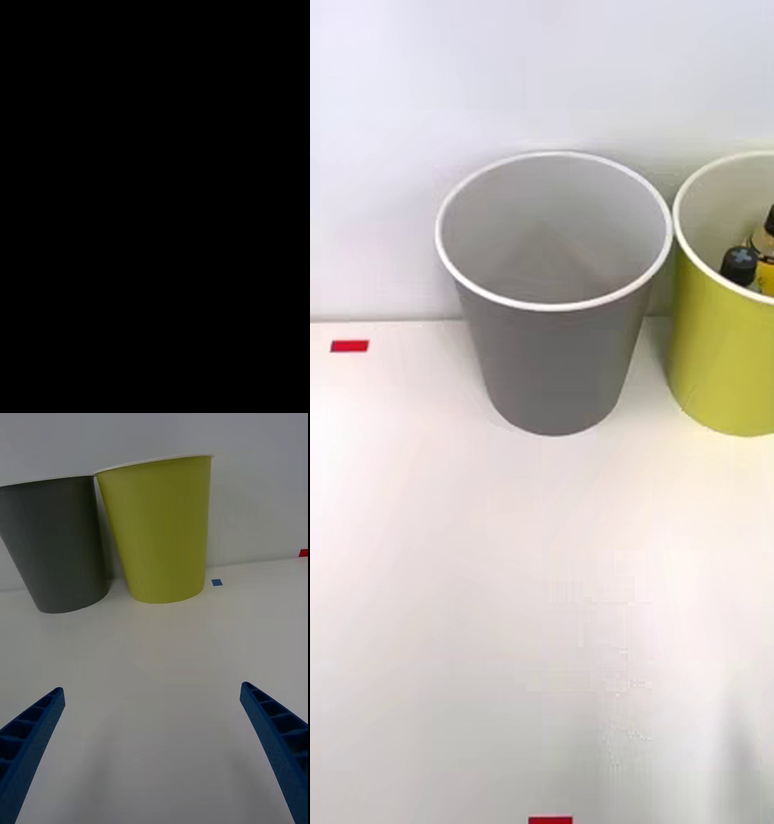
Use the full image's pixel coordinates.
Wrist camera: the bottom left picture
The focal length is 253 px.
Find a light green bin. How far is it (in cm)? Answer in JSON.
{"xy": [162, 532], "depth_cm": 39.9}
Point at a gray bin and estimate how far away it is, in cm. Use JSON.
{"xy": [58, 548], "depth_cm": 42.7}
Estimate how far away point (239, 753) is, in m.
0.204
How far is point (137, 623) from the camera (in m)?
0.419
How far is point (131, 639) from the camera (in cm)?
37.5
